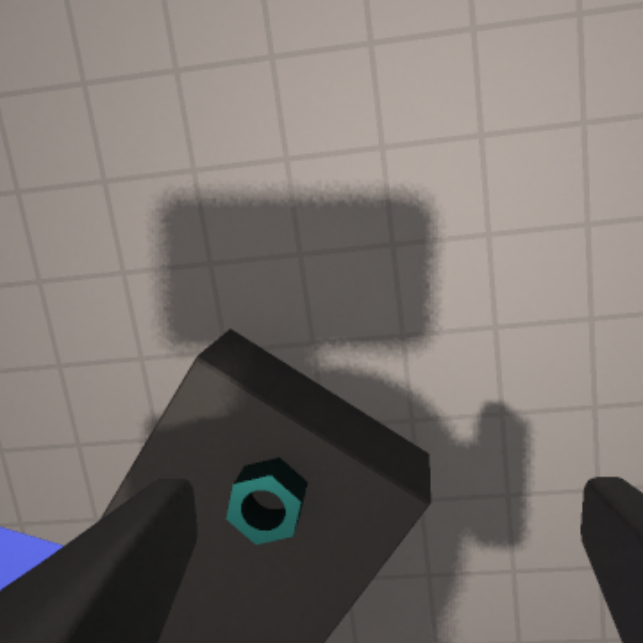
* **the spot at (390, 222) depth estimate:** 171mm.
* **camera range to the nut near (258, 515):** 166mm.
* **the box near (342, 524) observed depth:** 167mm.
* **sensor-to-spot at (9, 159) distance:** 188mm.
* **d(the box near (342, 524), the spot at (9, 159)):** 156mm.
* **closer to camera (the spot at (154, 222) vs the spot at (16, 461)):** The spot at (154, 222).
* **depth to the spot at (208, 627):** 185mm.
